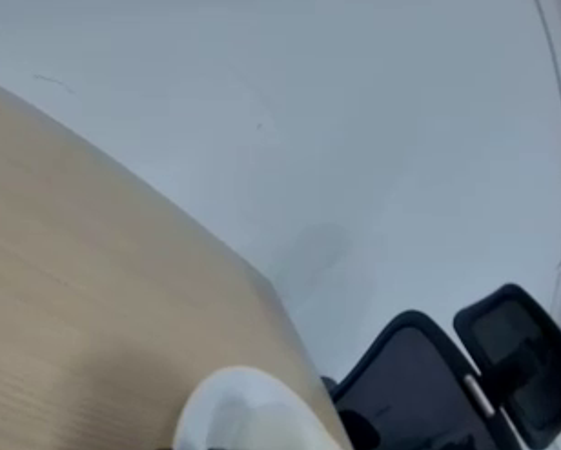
Question: What depth would a depth sensor at the camera report for the spot at pixel 199,270, in centimeters?
Answer: I'd estimate 41.1 cm.

Question: Range to the spot at pixel 285,203, in centimeters?
Answer: 70.6 cm from the camera.

Question: I want the depth gap: how far behind the spot at pixel 73,303 is the spot at pixel 314,359, in centimeters?
Answer: It's 85.2 cm farther away.

Question: From where this photo was taken, how far away is the spot at pixel 214,184, in centimeters?
Answer: 61.6 cm or so.

Question: Need the closer of the spot at pixel 40,317 and the spot at pixel 166,412 to the camera.
Answer: The spot at pixel 40,317 is closer.

Question: what is distance between the spot at pixel 73,303 and the spot at pixel 314,359
(Unit: centimeters)
Answer: About 101.1 cm, straight-line.

